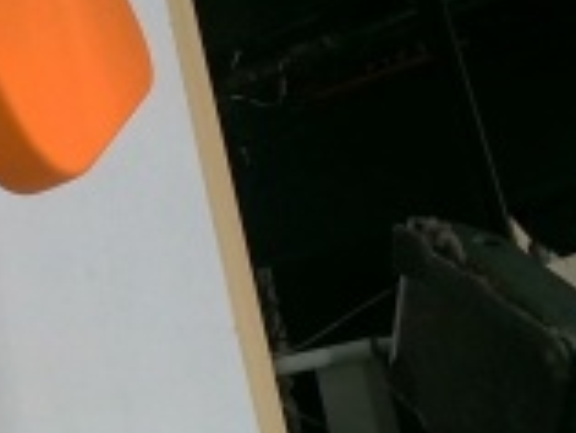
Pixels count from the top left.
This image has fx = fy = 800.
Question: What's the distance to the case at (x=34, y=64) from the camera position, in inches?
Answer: The z-distance from the camera to the case at (x=34, y=64) is 4.7 in.

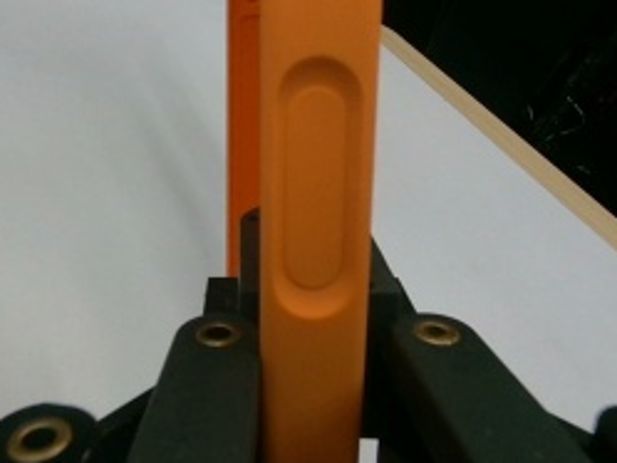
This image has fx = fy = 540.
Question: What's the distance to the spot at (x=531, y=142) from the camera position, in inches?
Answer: The z-distance from the camera to the spot at (x=531, y=142) is 73.5 in.

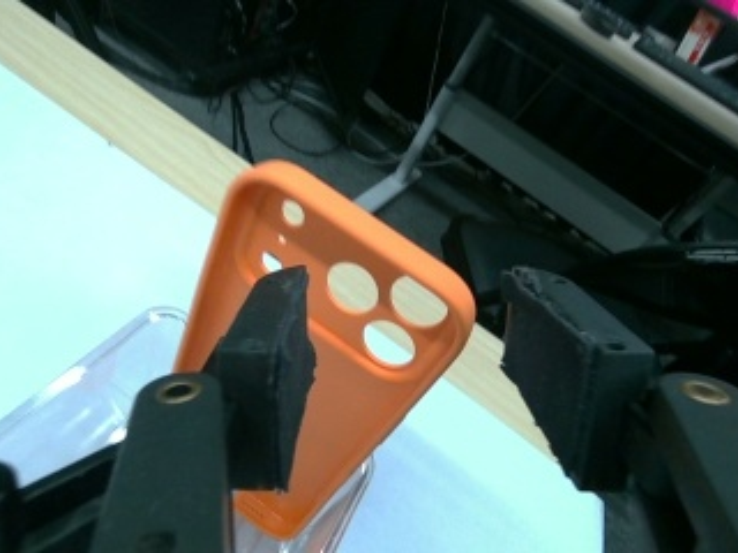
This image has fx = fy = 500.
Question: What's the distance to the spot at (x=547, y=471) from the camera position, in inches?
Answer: The z-distance from the camera to the spot at (x=547, y=471) is 12.2 in.

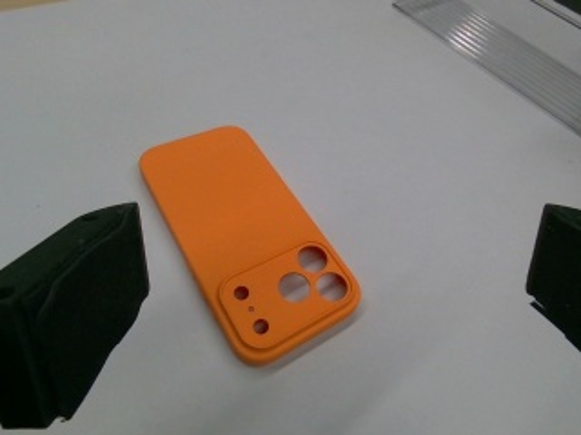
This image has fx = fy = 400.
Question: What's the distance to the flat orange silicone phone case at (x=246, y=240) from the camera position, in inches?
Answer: The z-distance from the camera to the flat orange silicone phone case at (x=246, y=240) is 8.8 in.

